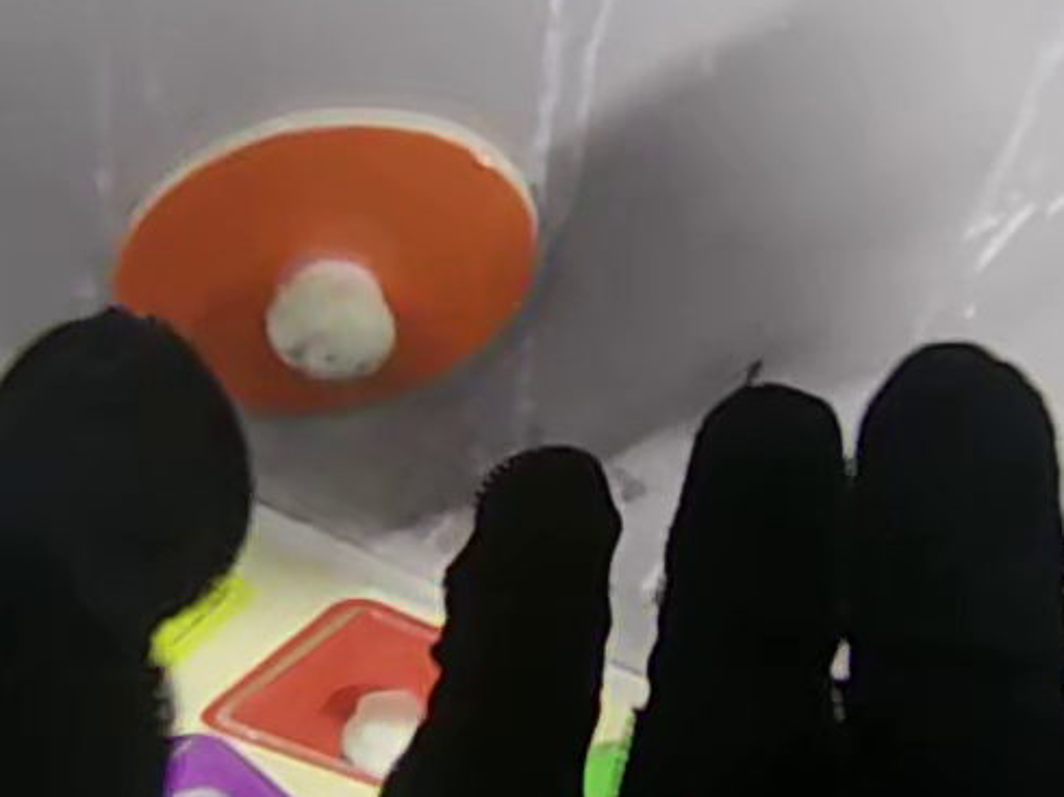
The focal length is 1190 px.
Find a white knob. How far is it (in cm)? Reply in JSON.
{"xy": [328, 315], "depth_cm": 13.2}
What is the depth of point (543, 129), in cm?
12.9
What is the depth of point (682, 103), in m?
0.127
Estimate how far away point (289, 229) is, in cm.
13.3
